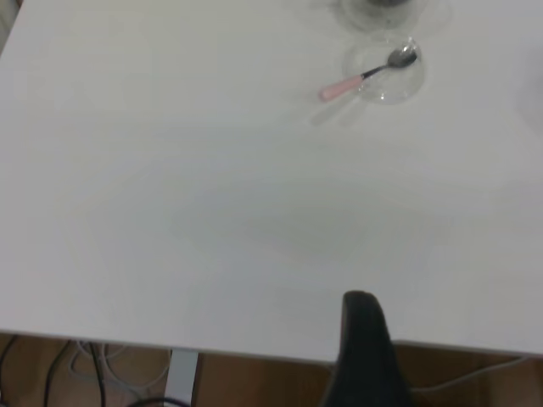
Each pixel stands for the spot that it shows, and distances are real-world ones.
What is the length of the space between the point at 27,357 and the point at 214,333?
4.197 ft

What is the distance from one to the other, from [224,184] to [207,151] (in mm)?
43

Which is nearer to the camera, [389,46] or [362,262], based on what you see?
[362,262]

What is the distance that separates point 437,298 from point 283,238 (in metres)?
0.151

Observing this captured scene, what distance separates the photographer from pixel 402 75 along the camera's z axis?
1.893 ft

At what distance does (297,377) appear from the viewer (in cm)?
141.0

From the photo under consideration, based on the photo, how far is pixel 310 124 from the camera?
0.553 metres

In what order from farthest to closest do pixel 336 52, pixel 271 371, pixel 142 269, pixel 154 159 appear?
1. pixel 271 371
2. pixel 336 52
3. pixel 154 159
4. pixel 142 269

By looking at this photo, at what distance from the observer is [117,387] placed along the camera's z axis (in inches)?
58.06

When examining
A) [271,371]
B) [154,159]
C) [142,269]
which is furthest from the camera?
[271,371]

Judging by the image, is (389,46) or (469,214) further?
(389,46)

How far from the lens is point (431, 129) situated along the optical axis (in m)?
0.549

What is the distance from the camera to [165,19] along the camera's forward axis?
0.614 metres

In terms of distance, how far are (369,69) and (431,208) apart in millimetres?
176

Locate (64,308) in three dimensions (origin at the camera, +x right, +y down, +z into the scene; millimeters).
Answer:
(-192, 89, 474)

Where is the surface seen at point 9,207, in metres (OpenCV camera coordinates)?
(-0.263, -0.002, 0.516)

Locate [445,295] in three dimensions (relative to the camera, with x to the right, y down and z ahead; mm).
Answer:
(153, 78, 476)

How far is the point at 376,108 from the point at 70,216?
0.333m

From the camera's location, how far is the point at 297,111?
560mm

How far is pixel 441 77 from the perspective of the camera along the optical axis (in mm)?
576

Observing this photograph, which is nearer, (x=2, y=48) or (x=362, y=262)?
(x=362, y=262)

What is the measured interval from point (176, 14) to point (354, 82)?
0.746ft

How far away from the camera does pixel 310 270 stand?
0.487 meters
